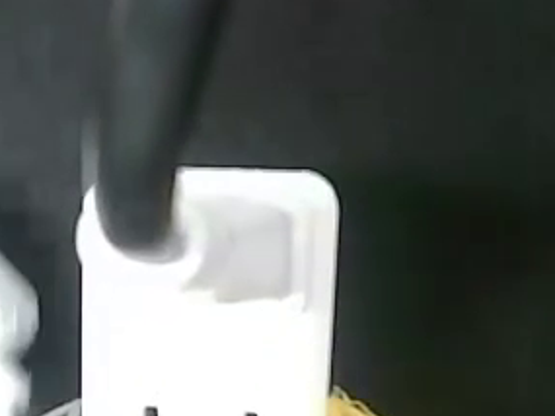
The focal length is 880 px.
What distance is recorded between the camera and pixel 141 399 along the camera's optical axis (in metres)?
0.11

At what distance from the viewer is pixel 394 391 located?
128mm

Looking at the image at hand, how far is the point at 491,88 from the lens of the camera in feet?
0.43

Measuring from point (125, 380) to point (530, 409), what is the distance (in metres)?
0.06

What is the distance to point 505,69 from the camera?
0.427ft

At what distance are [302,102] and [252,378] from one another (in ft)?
0.15

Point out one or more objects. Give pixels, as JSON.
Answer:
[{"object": "black cord", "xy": [164, 32]}]

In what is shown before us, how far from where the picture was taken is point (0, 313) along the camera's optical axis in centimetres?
12.9

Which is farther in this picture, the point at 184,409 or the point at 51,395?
the point at 51,395

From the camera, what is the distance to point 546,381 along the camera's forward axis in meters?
0.13

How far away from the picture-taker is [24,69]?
0.446ft

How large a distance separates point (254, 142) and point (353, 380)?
38 mm

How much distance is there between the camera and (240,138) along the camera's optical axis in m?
0.13

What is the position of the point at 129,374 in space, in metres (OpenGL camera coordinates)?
(-0.018, -0.020, -0.106)

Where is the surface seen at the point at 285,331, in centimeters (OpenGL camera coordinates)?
(0.1, -1.5, -10.5)

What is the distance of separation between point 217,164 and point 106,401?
42mm
